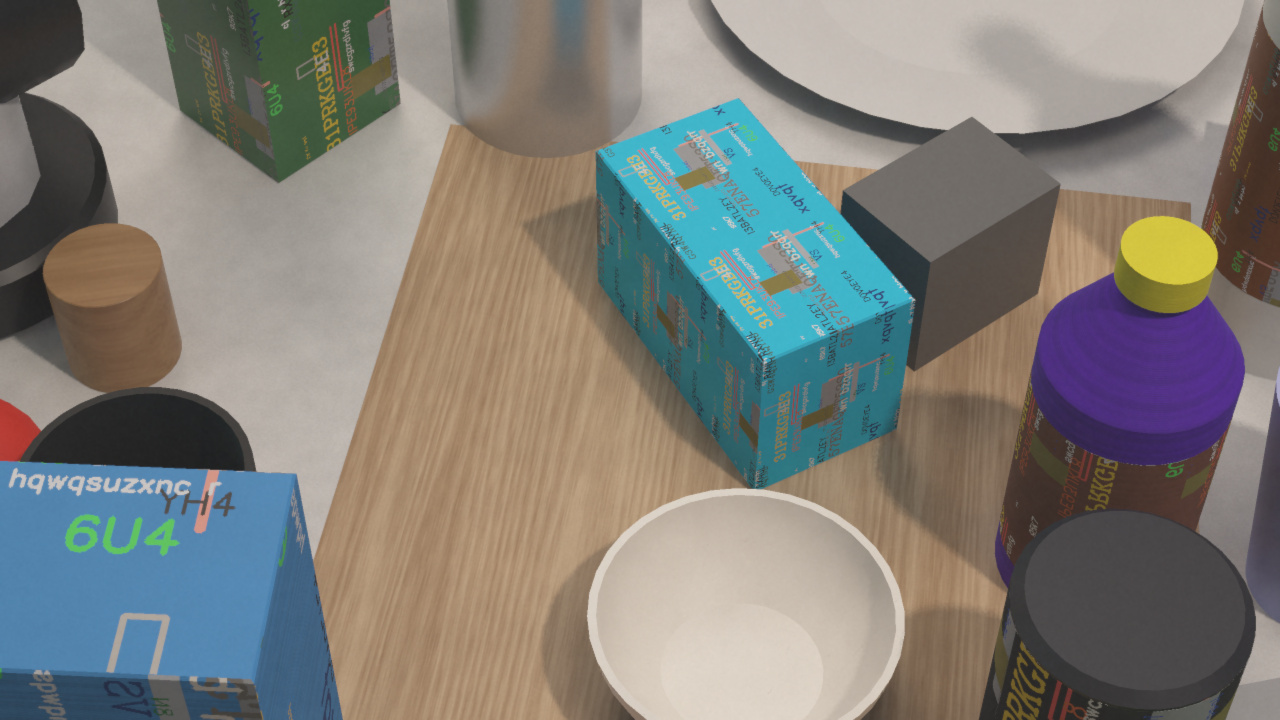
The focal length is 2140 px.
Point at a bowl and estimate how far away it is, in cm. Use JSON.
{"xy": [745, 612], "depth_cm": 76.9}
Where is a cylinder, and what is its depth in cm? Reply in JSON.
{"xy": [113, 307], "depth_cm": 80.7}
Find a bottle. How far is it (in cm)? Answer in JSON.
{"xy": [1126, 392], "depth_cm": 68.1}
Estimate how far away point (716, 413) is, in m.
0.814
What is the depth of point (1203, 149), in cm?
93.8
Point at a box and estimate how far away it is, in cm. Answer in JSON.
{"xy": [751, 292], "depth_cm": 77.6}
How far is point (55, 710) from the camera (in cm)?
52.0
